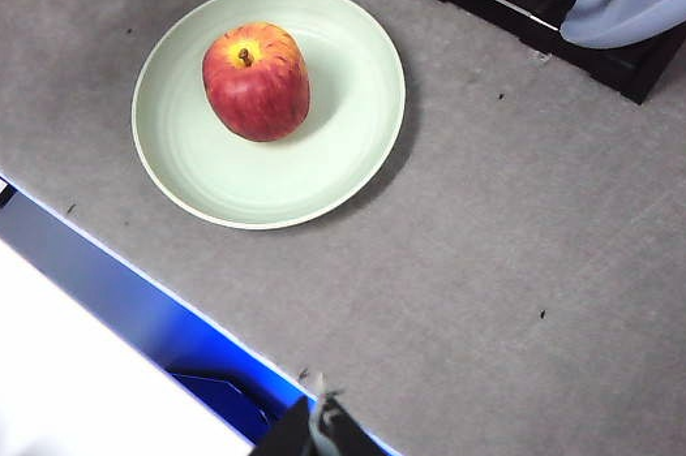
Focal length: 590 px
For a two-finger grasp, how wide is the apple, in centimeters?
~6.8 cm.

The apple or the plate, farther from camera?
The plate.

